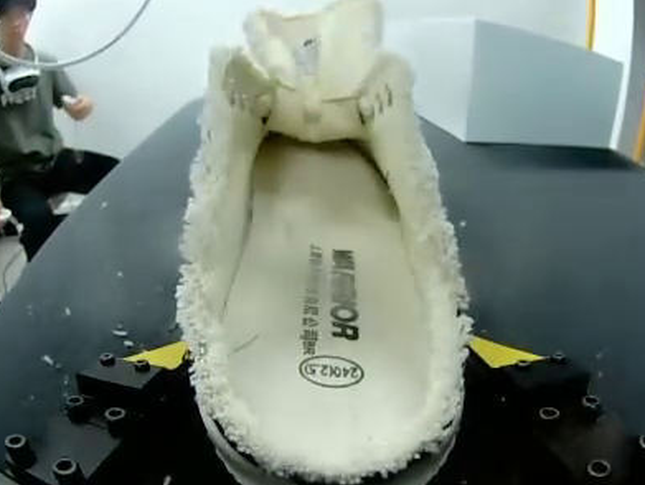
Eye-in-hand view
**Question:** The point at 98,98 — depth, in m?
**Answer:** about 1.30 metres

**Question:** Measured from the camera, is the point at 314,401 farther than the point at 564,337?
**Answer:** no

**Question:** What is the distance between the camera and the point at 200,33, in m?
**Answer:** about 1.23 metres

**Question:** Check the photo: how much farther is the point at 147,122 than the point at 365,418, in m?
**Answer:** about 1.34 metres

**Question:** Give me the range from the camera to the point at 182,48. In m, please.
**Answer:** about 1.26 metres

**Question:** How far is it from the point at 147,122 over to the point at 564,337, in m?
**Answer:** about 1.70 metres

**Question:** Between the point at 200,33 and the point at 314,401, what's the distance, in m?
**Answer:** about 1.56 metres

